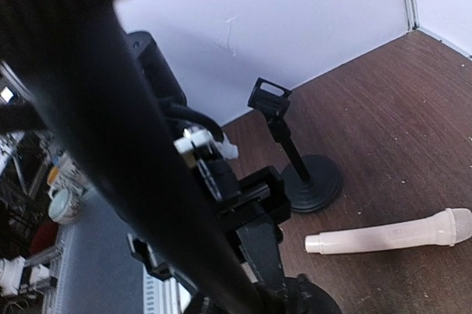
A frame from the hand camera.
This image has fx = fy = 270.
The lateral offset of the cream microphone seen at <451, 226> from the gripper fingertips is 9.4 inches to the right.
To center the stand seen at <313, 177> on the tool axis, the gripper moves 3.8 inches to the right and 5.4 inches down.
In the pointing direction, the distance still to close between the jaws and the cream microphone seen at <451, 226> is 4.9 inches.
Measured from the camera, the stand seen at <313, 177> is 16.8 inches away.
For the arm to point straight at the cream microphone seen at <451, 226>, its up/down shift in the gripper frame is 4.2 inches down.
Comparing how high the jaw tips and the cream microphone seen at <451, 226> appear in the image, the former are lower.
